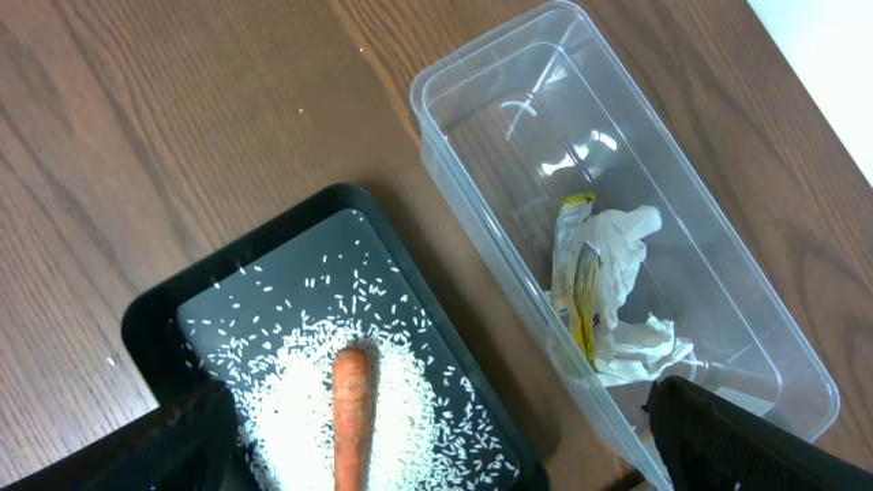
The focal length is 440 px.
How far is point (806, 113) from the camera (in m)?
0.416
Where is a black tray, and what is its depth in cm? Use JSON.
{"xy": [165, 345], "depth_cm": 31.9}
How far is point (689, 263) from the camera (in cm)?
32.6
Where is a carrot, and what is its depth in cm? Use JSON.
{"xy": [352, 377], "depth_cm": 31.1}
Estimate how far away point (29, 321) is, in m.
0.314
